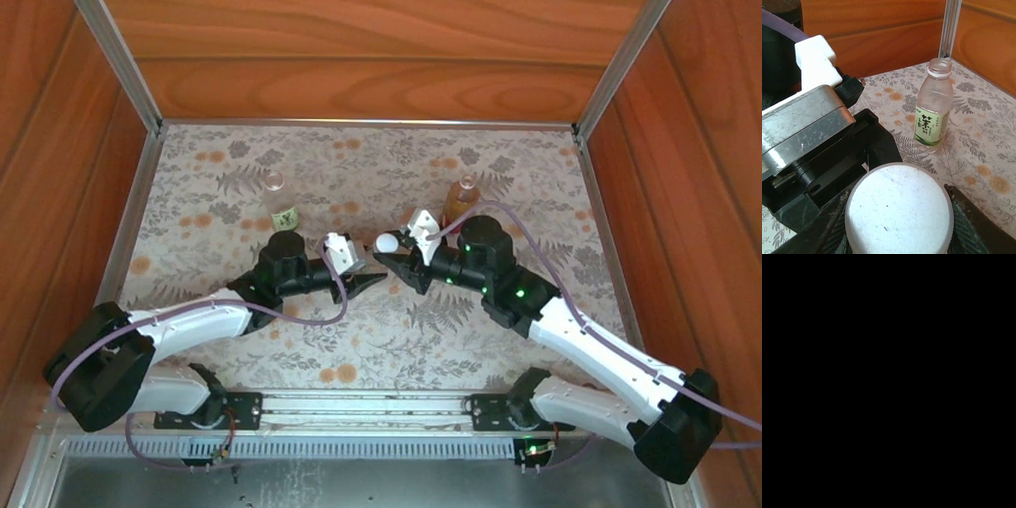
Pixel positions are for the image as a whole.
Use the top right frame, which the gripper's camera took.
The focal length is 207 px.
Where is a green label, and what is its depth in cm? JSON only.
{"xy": [930, 126], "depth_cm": 39.2}
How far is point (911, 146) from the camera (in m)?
0.47
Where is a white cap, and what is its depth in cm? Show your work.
Location: (899, 209)
Endpoints: (845, 208), (952, 208)
Apparent size = 952 - 845 = 107 px
True size: about 3.9 cm
Distance from the camera = focal length * true size / apparent size = 207 * 3.9 / 107 = 7.5 cm
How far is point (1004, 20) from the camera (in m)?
0.60
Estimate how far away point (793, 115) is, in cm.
8.5
